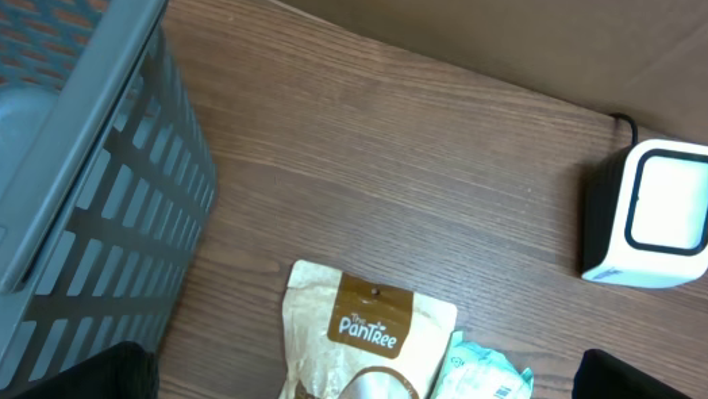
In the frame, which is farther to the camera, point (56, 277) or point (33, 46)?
point (33, 46)

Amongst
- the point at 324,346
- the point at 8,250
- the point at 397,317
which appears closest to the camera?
the point at 8,250

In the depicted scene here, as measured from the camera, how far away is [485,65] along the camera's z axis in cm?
45.7

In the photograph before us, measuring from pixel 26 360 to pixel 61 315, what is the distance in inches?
0.89

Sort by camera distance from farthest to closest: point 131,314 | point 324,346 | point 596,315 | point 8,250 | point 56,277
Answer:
point 596,315, point 324,346, point 131,314, point 56,277, point 8,250

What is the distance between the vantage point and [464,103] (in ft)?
1.493

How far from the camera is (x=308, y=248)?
0.412 meters

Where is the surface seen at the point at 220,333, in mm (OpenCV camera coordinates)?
(-119, 119, 389)

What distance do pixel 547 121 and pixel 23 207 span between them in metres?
0.446

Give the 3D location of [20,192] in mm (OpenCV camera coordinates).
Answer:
(-110, -2, 146)

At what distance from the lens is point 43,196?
14.5 cm

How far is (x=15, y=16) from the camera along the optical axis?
1.045 ft

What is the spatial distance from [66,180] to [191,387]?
11.35 inches

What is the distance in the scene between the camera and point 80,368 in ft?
0.256

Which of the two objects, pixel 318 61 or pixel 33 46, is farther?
pixel 318 61

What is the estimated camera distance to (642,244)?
0.356m

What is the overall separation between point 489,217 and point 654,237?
13.7cm

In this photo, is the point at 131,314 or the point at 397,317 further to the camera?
the point at 397,317

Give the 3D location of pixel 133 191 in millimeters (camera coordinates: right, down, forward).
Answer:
(-117, -4, 233)

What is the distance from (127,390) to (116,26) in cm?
13.2

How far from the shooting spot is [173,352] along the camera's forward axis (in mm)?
384

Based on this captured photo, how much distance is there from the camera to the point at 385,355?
36.3cm

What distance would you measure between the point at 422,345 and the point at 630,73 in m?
0.312
